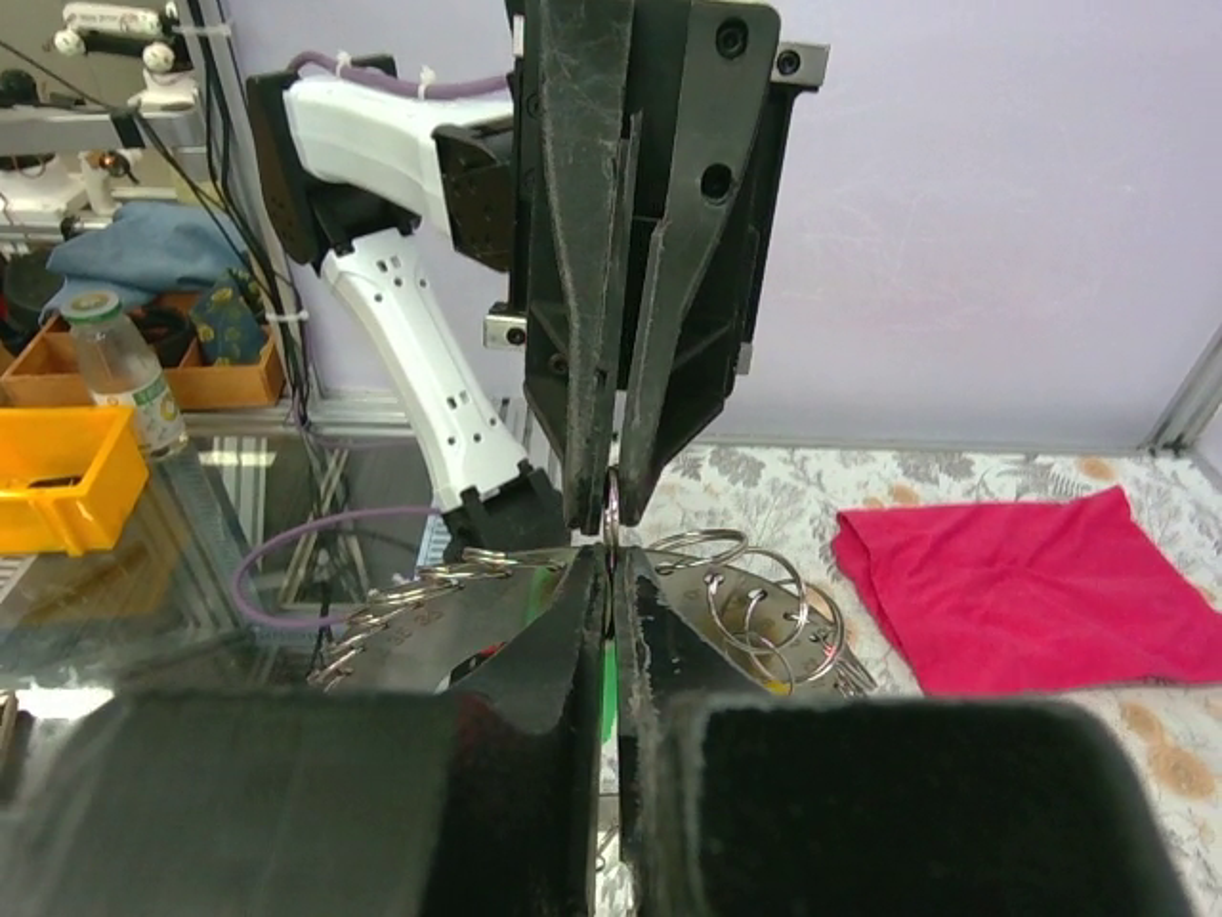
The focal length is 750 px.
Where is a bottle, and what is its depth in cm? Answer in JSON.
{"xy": [121, 371], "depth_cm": 68.4}
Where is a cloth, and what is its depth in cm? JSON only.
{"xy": [999, 597], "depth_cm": 65.0}
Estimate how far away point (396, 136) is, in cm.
37.4
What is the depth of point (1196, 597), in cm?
66.3
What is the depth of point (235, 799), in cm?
3.1
